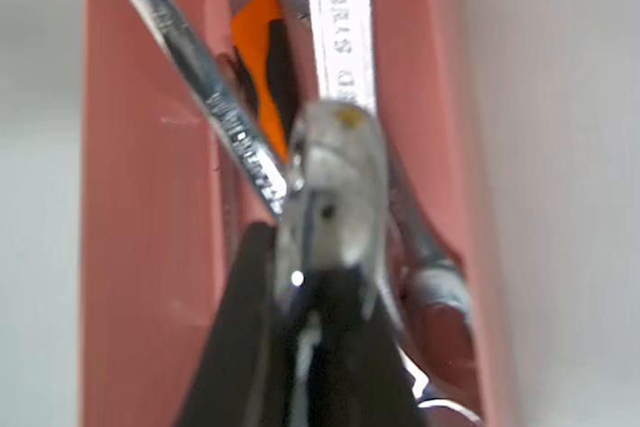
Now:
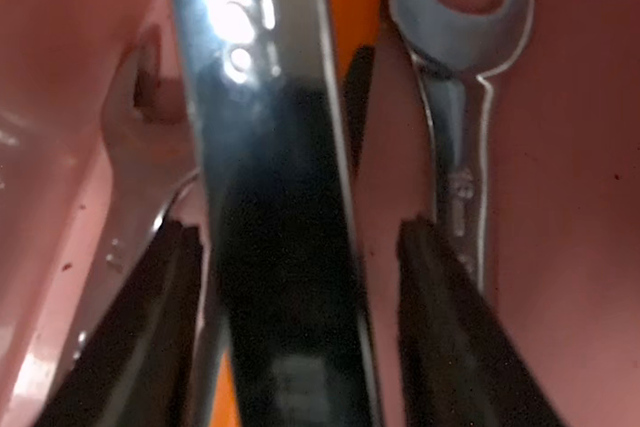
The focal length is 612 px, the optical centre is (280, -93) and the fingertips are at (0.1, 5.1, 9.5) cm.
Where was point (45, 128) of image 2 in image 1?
[187, 115]
